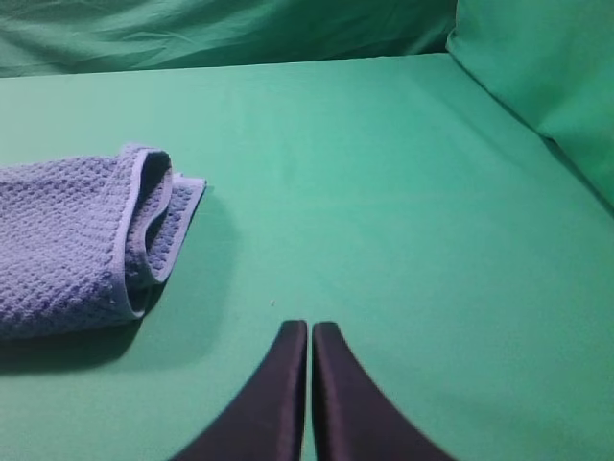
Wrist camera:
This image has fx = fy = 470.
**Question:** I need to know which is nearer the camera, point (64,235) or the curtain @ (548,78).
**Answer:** Point (64,235).

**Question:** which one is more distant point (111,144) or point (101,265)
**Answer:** Point (111,144).

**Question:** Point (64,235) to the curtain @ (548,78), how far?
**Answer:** 41.8 centimeters.

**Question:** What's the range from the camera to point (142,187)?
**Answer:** 35.8 centimeters.

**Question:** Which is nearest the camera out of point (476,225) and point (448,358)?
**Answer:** Point (448,358).

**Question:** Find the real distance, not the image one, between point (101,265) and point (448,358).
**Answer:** 20.6 centimeters.

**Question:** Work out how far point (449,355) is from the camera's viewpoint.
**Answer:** 26.7 centimeters.

